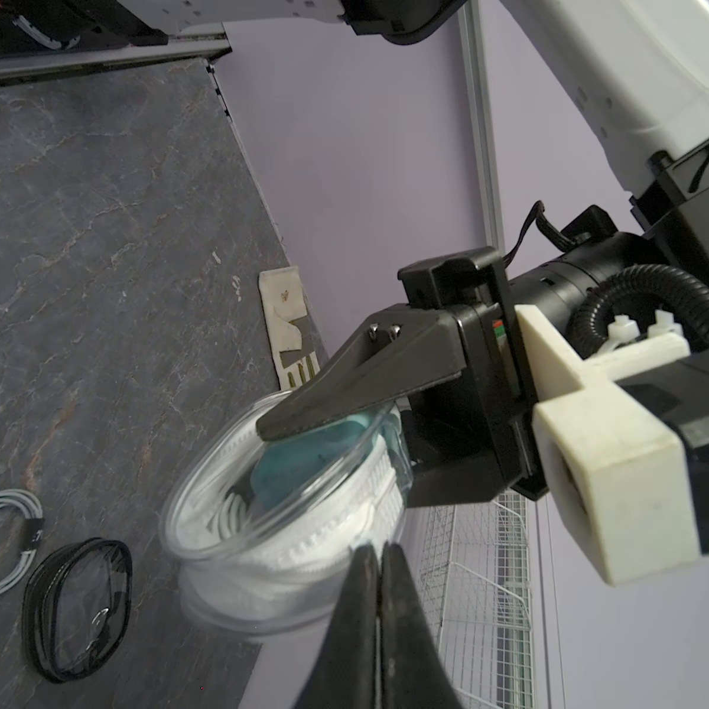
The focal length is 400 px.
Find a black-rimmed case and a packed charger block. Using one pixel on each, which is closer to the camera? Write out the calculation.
Black-rimmed case: pixel (78, 612), depth: about 38.6 cm
Packed charger block: pixel (293, 477), depth: about 11.7 cm
Compare the depths: 11.7 < 38.6
Answer: packed charger block
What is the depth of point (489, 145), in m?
0.619
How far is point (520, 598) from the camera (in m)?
0.573
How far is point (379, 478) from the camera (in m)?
0.115
